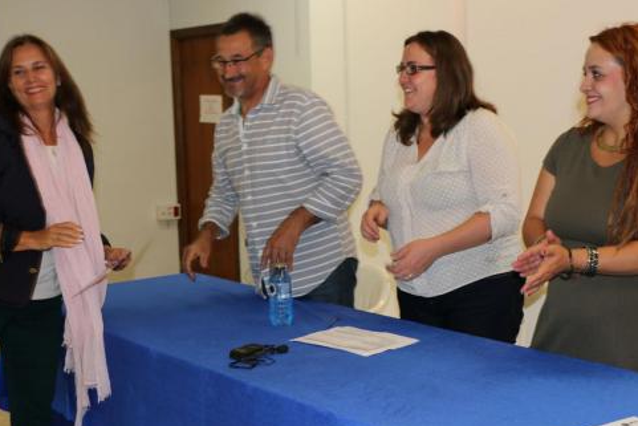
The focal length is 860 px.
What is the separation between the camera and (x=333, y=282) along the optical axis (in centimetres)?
274

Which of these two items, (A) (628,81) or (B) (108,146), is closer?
(A) (628,81)

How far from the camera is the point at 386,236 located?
4.04 meters

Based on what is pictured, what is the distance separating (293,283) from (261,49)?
0.74 metres

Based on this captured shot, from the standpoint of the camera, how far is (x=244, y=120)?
275cm

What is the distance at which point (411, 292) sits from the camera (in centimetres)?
246

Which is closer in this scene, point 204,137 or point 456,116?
point 456,116

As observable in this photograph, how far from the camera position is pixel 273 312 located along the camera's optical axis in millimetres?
2402

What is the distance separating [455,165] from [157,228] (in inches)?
181

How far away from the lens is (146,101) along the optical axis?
21.5 ft

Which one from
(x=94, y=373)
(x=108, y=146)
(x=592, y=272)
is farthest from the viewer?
(x=108, y=146)

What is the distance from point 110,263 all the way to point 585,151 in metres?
1.45

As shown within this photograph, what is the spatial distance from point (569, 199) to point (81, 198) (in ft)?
4.63

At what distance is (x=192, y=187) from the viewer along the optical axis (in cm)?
668

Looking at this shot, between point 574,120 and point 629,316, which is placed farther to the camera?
point 574,120

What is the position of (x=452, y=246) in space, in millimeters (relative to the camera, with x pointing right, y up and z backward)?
(353, -87, -2274)

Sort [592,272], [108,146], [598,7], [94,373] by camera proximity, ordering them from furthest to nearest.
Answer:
[108,146] → [598,7] → [94,373] → [592,272]

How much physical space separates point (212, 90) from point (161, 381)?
442cm

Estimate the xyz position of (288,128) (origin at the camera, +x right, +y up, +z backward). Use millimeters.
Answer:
(-94, 261, -2647)

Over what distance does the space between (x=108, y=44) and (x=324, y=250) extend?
4154mm

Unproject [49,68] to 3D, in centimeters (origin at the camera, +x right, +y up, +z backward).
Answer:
(-79, 42, -252)

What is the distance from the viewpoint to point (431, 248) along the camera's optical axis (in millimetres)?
2245

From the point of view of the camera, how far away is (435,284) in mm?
2399
